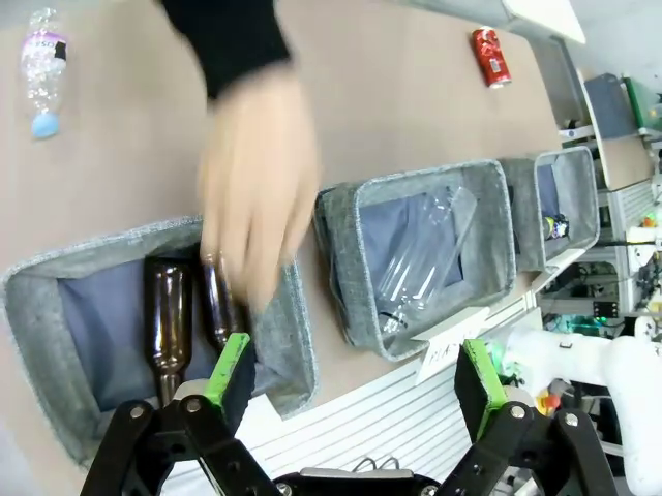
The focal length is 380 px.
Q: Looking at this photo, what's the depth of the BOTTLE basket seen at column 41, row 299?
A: 0.308 m
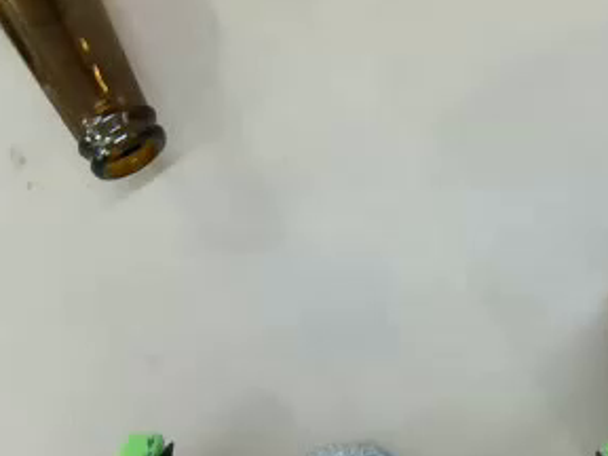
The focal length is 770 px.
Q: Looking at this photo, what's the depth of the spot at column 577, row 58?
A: 0.240 m
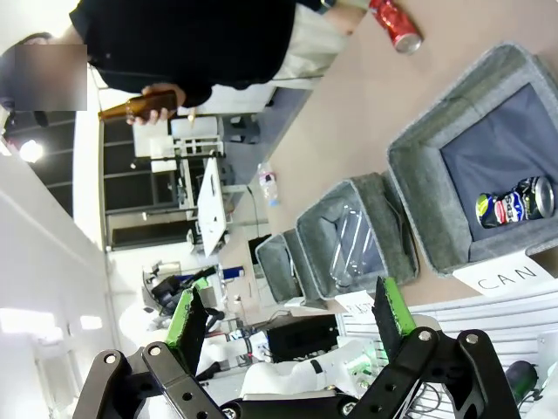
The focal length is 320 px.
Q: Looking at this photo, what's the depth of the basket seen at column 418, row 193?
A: 0.473 m
